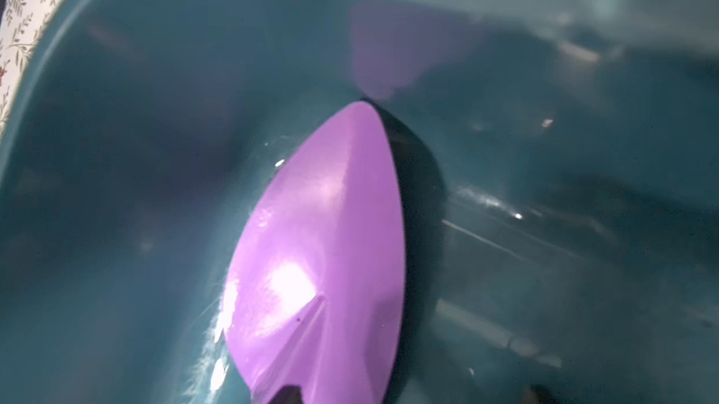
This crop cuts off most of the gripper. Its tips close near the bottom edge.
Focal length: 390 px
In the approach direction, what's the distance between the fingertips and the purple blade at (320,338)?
Estimated 1.5 centimetres.
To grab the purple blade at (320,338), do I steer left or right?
Hmm, left.
